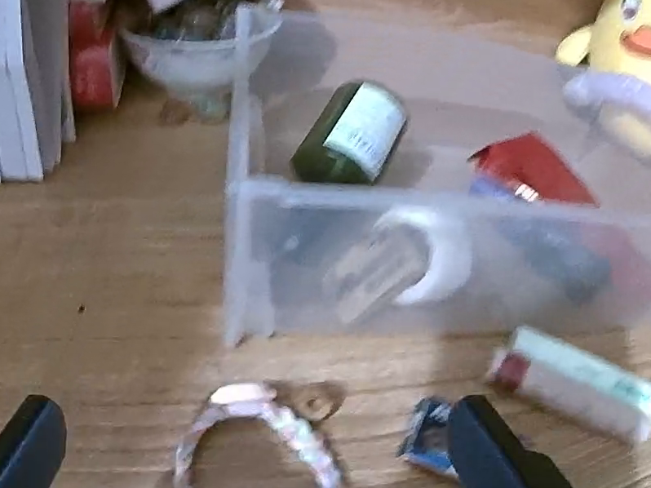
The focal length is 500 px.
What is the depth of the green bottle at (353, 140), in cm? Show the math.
Actual size ≈ 3.7 cm
Edge pixels: (318, 117), (386, 162)
Apparent size = √((386 - 318)² + (162 - 117)²) = 82 px
Depth = focal length × actual size / apparent size = 500 × 3.7 / 82 = 22.6 cm
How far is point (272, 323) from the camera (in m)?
0.187
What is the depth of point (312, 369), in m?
0.186
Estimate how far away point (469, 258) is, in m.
0.161
